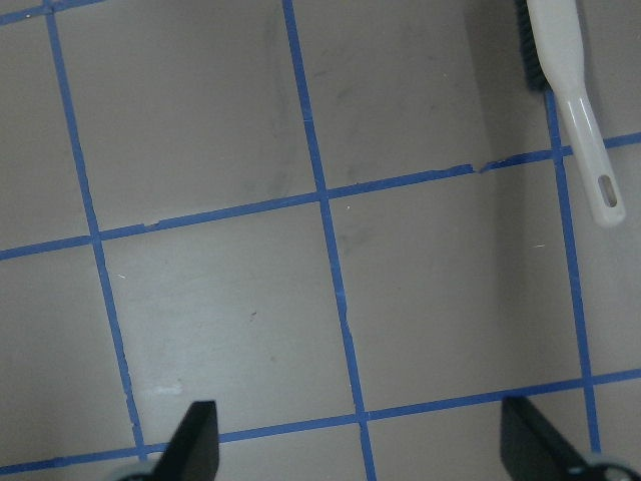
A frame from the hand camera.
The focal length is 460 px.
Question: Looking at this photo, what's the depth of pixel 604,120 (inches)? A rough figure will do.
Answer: 18 in

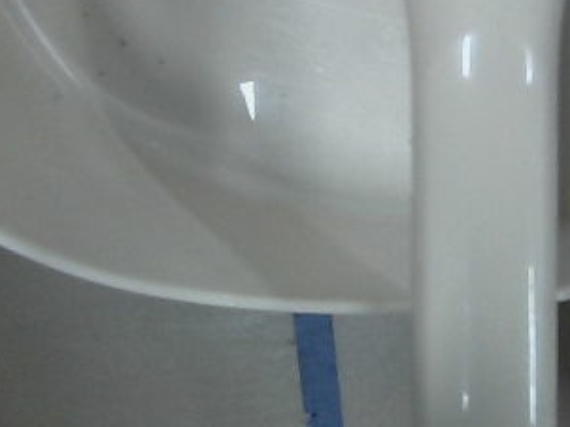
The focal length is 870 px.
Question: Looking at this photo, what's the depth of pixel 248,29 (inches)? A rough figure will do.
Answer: 8 in

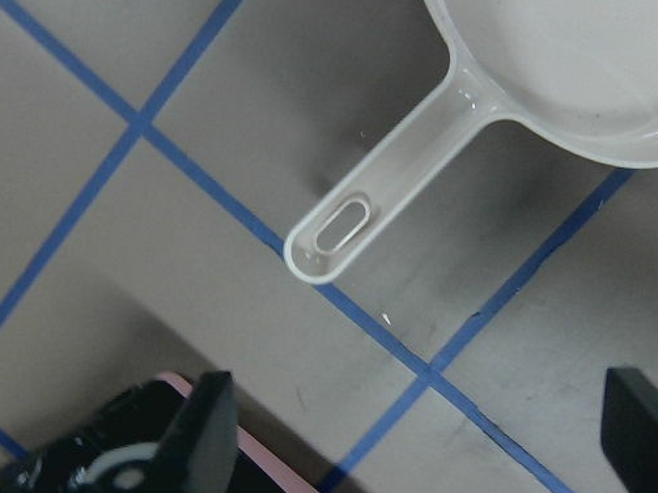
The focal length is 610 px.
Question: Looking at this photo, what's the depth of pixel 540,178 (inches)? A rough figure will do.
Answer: 14 in

